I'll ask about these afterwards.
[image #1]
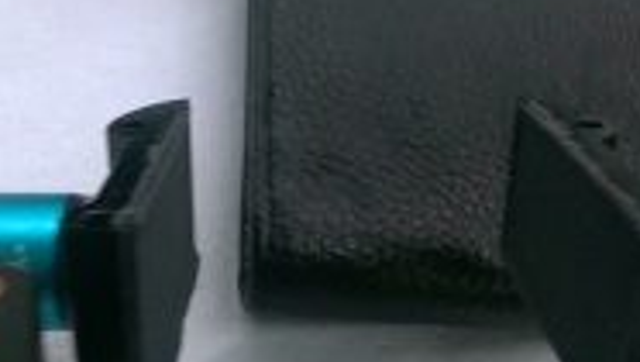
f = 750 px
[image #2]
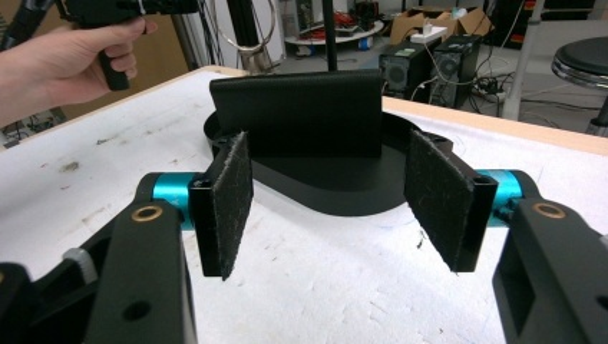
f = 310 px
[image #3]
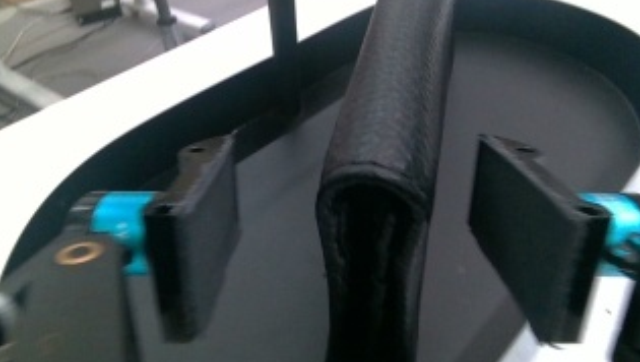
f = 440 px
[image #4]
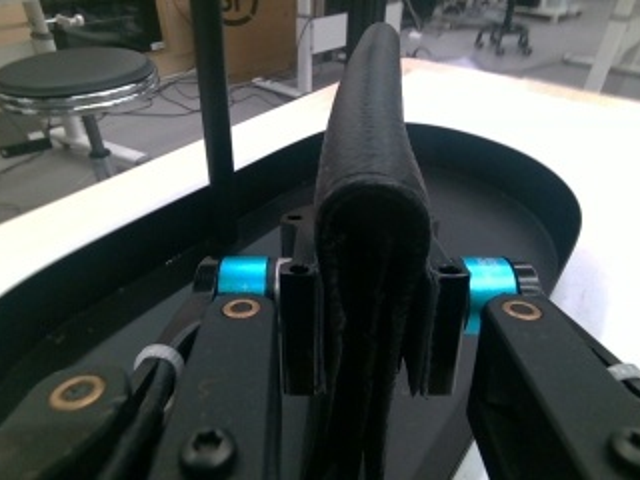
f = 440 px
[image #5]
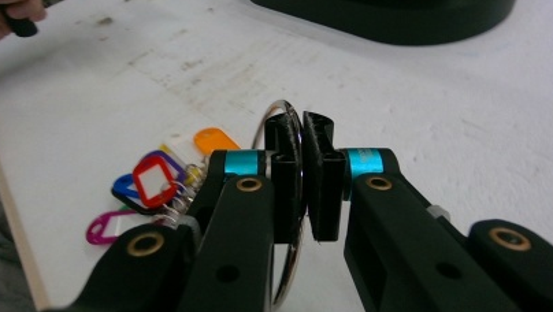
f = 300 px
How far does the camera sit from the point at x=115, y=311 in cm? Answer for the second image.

4.8

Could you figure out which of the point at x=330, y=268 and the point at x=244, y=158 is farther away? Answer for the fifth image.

point at x=330, y=268

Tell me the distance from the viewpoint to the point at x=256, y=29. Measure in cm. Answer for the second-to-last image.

228.5

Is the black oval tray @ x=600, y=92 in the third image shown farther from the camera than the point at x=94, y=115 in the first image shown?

Yes

